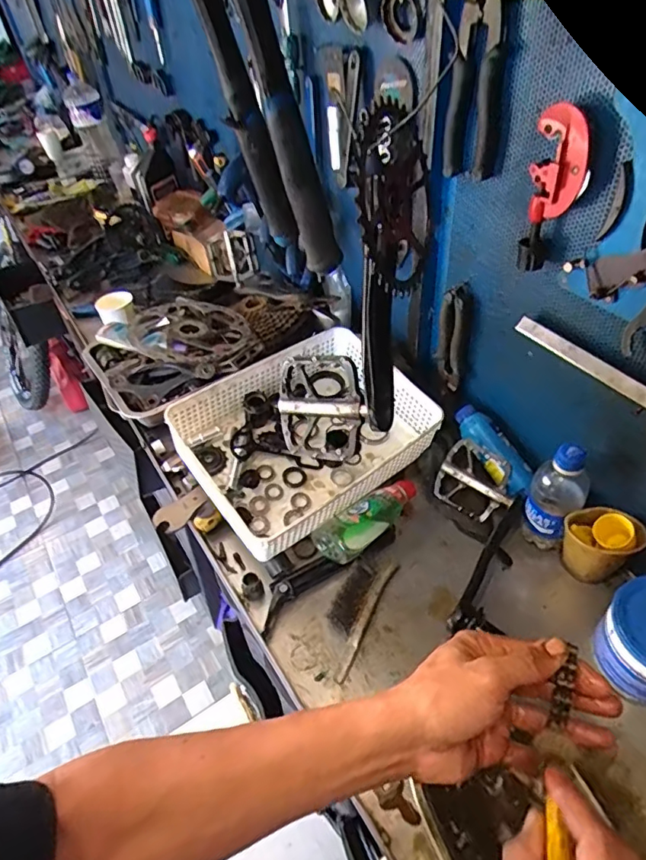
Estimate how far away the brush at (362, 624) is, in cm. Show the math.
Edge pixels: (391, 563), (335, 683)
Actual size across the line of sight ≈ 16.1 cm
Size in the image = √((391 - 335)² + (683 - 563)²) = 132 px
Focal length ≈ 530 px
Distance = focal length × actual size / size in the image = 530 × 16.1 / 132 = 64.6 cm
